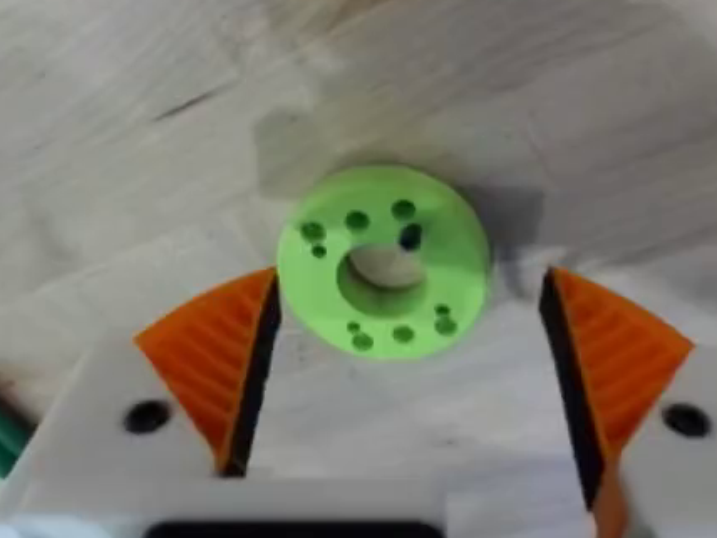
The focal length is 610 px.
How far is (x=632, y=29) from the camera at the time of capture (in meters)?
0.201

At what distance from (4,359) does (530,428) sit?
28.4 cm

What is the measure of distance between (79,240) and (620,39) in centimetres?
24.6

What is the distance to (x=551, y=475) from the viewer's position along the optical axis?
0.329 m

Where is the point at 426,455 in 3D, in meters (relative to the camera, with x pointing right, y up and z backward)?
(0.037, -0.102, -0.336)

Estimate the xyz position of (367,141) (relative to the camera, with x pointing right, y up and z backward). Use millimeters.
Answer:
(4, 50, -241)

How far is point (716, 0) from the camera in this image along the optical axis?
19.2cm

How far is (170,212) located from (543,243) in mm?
162

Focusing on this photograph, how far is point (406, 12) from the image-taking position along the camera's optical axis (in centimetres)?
21.2

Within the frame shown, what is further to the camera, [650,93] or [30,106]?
[30,106]

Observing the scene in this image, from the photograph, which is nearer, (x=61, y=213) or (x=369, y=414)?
(x=61, y=213)

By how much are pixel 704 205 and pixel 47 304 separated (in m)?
0.307

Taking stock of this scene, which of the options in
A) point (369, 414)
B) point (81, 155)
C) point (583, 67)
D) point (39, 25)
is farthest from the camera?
point (369, 414)

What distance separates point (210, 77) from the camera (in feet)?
0.783

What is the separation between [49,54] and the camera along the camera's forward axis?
0.245 metres

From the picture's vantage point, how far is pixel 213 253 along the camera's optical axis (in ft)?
0.933

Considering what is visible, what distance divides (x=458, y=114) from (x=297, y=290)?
98mm

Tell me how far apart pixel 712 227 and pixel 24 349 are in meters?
0.341

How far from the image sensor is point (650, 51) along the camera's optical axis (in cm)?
20.4

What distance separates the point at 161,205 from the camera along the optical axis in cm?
27.4

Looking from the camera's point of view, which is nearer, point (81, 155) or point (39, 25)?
point (39, 25)

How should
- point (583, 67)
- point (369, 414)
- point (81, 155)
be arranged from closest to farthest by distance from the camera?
point (583, 67), point (81, 155), point (369, 414)

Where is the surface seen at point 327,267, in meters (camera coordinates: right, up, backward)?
(-0.012, 0.001, -0.251)
